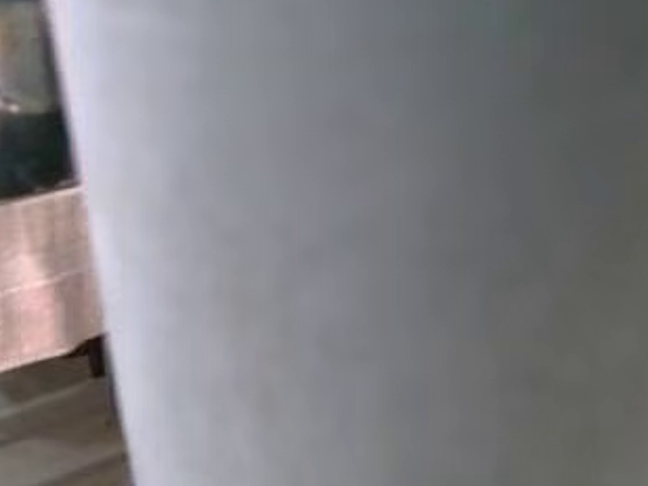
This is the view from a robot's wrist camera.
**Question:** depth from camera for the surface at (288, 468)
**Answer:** 5.5 centimetres

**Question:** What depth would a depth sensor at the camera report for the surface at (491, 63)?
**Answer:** 4.3 centimetres

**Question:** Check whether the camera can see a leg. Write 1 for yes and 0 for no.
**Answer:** 1

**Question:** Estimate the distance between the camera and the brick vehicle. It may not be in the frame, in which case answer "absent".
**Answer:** absent

